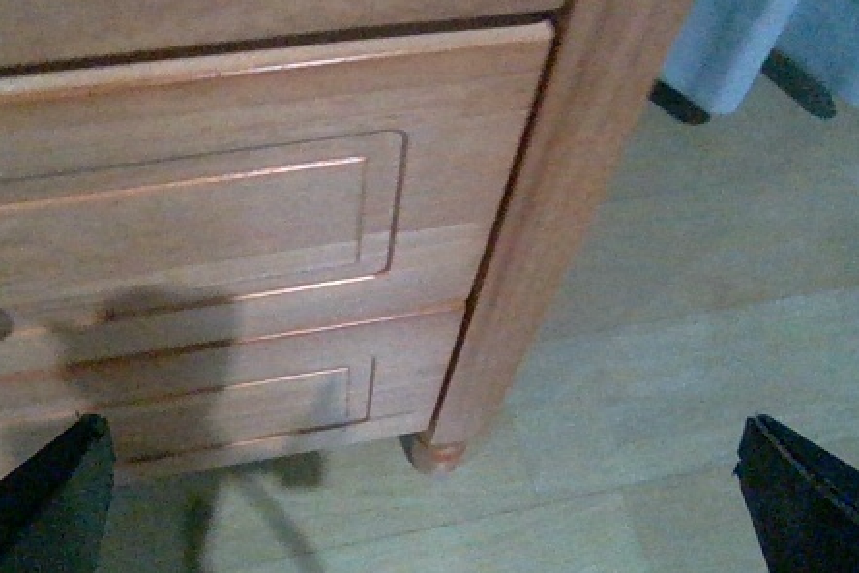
The left/right displacement of the drawer at column 128, row 213 relative to the tool tip is 8.0 centimeters left.
Ignoring sideways offset, the drawer at column 128, row 213 is ahead of the fingertips along the tool axis by 14.2 centimeters.
